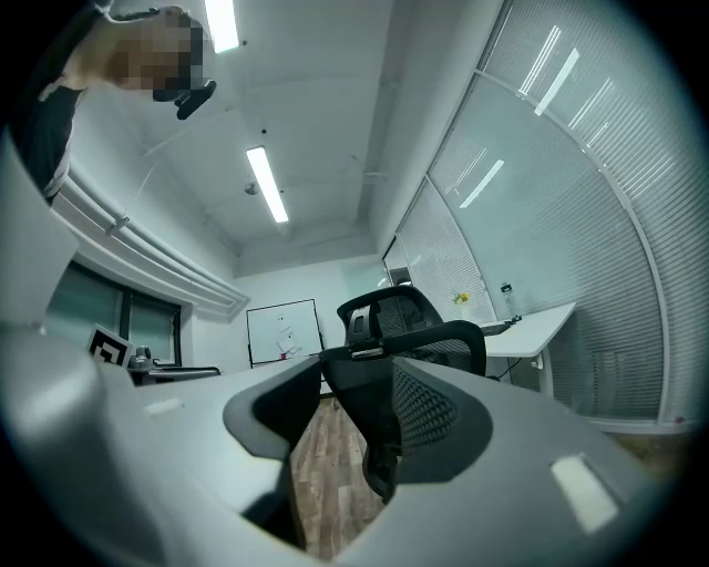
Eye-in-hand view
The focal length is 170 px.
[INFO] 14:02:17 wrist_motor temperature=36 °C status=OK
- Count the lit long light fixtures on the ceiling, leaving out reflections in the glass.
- Two
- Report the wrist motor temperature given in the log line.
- The wrist motor temperature is 36 °C.
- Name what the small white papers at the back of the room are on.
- The whiteboard
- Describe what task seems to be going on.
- An open, empty gripper is facing office furniture, but no specific task is clear.
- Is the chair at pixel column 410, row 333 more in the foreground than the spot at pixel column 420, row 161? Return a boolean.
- True
